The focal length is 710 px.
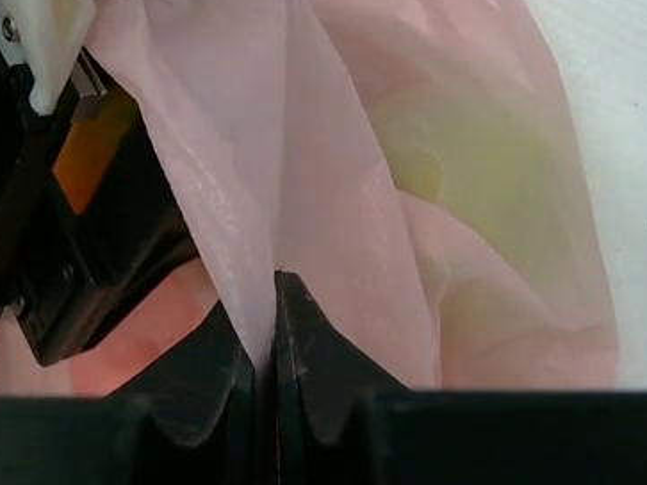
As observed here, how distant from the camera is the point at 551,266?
255mm

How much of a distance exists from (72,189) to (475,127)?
15.3 cm

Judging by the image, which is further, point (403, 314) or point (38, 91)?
point (403, 314)

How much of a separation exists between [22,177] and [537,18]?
0.204 metres

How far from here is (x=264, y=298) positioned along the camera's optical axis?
0.120m

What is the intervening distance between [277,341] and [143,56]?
0.210 feet

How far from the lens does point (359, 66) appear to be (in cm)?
25.7

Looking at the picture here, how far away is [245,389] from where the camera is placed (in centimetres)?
8.4

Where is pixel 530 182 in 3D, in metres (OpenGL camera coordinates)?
(0.074, 0.022, -0.259)

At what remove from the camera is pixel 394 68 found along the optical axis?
0.259 metres

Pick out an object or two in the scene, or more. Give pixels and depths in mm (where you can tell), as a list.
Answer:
- bag [239, 100]
- yellow-green fruit [489, 180]: 258 mm

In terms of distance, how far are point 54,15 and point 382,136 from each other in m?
0.156

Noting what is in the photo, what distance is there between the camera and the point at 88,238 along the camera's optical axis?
0.554 ft

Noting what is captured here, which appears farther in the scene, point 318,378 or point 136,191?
point 136,191

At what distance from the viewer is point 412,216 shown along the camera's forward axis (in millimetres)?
239

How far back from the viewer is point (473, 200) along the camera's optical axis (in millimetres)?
257

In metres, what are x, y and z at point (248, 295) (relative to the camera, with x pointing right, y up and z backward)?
(-0.013, -0.009, -0.120)

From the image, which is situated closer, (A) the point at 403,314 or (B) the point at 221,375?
(B) the point at 221,375
